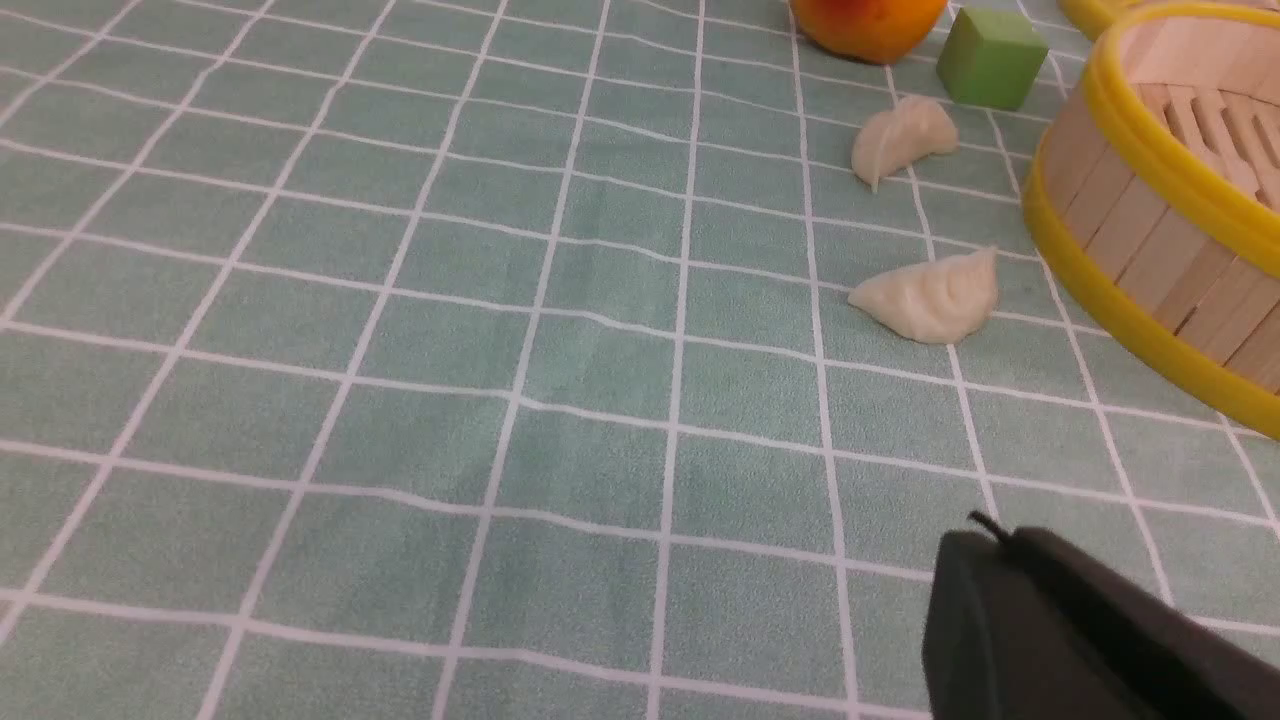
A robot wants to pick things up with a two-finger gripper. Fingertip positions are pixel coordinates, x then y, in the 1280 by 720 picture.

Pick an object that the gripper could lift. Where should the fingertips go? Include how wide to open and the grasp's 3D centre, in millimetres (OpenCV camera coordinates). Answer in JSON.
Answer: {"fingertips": [[862, 111], [948, 178]], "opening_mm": 54, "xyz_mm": [113, -99, 395]}

